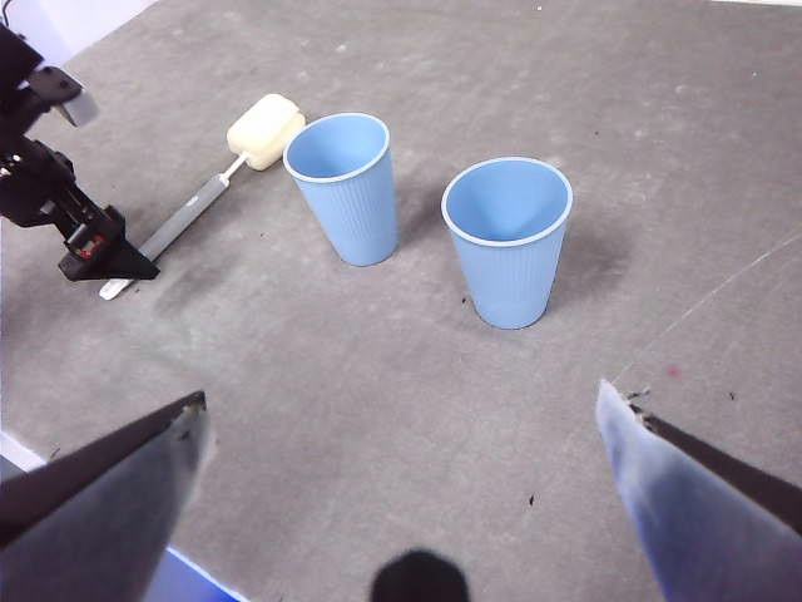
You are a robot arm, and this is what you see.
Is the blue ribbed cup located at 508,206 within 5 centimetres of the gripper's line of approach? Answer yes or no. No
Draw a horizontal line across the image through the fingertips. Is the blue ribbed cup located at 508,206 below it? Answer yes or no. No
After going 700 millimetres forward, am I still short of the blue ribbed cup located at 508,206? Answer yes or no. No
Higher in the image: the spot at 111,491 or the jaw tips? The jaw tips
